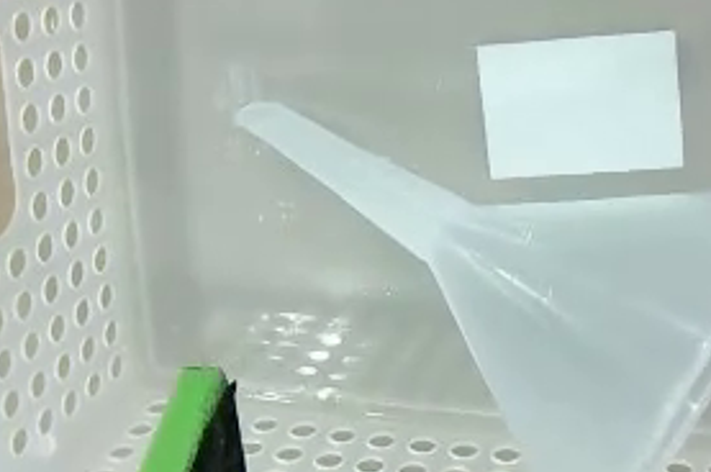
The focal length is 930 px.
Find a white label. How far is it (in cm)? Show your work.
Pixel: (581, 101)
Edges: (482, 113), (680, 99)
Apparent span = √((680 − 482)² + (113 − 99)²) = 198 px
Real span ≈ 5.1 cm
Distance = focal length × real span / apparent span = 930 × 5.1 / 198 = 24.0 cm
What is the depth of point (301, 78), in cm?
24.9
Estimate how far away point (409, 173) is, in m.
0.249
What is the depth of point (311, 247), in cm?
26.0
